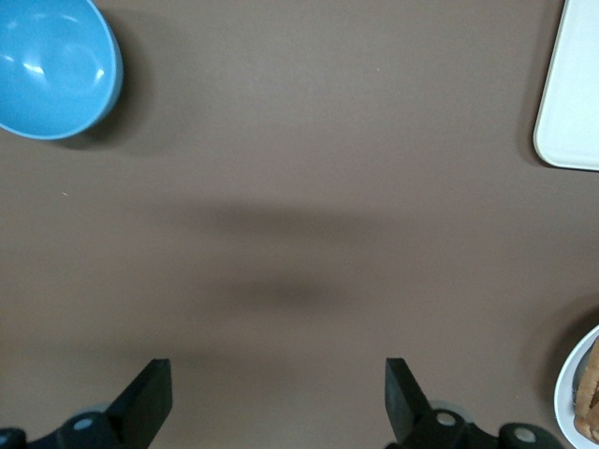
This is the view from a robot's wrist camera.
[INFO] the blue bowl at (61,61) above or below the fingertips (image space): above
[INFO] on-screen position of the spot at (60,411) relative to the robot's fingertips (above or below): below
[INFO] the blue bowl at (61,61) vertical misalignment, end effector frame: 8 inches up
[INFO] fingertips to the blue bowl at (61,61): 14 inches
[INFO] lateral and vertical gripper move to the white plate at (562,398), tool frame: 12 inches right, 6 inches down
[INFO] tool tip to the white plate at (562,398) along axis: 9 inches
